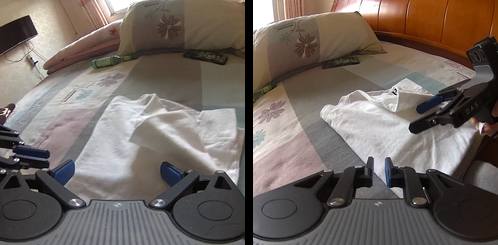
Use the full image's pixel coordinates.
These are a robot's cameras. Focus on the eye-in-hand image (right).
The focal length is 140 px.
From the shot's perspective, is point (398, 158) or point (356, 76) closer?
point (398, 158)

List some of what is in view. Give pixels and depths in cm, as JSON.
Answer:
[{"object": "pillow", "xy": [304, 43], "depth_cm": 47.4}]

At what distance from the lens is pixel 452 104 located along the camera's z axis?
6.31 inches

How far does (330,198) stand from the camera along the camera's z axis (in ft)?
0.198

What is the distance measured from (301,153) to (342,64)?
1.421ft

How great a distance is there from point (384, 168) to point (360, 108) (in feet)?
0.499

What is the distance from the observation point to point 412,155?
21.4 centimetres

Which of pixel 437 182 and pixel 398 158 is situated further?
pixel 398 158

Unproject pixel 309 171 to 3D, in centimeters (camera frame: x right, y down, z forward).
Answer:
(-11.6, 8.4, 21.6)

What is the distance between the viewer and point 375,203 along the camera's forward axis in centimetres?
5.6

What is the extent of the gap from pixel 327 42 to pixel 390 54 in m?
0.315

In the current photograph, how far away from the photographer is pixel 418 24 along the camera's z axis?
2.192 ft

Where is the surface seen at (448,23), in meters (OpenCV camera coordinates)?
(0.384, -0.534, 0.533)

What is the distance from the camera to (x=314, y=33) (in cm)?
48.7

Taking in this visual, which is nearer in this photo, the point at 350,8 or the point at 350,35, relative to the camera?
the point at 350,35

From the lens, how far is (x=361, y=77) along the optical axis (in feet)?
1.493

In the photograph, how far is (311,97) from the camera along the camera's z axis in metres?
0.382

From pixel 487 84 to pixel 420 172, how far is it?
6.39 inches
